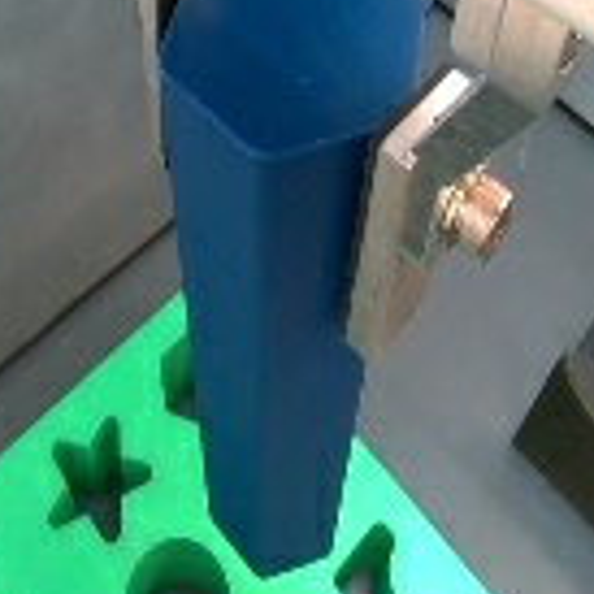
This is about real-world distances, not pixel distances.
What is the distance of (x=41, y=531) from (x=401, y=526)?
18.8 cm

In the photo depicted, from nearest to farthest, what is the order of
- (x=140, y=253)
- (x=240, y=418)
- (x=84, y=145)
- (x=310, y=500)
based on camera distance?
(x=240, y=418), (x=310, y=500), (x=84, y=145), (x=140, y=253)

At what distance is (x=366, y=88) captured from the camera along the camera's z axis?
12.8 centimetres

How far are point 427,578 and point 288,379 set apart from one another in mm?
219

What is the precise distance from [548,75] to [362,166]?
38 millimetres

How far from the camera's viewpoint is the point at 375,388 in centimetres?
45.8

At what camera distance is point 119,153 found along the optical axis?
47.1 centimetres

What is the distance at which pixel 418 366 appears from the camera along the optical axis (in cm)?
46.9

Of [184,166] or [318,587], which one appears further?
[318,587]

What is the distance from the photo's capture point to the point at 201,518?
0.35 m

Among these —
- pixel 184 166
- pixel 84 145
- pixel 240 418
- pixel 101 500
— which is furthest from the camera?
pixel 84 145

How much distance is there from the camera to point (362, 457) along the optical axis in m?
0.38

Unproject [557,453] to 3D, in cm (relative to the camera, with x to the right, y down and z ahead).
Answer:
(15.6, 7.1, 42.2)

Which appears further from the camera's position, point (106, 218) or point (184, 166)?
point (106, 218)

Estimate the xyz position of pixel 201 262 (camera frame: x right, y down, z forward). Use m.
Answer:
(-0.022, -0.006, 0.152)

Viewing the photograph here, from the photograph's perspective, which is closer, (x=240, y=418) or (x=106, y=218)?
(x=240, y=418)

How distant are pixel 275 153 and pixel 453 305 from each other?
394mm

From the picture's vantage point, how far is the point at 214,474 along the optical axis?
21.5 centimetres

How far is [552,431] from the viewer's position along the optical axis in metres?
0.42

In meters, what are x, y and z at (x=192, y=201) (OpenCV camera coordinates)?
(-0.022, -0.015, 0.143)

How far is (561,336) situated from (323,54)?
0.41 meters

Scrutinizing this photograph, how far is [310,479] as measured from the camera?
0.20 metres

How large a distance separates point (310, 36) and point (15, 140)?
0.35 m
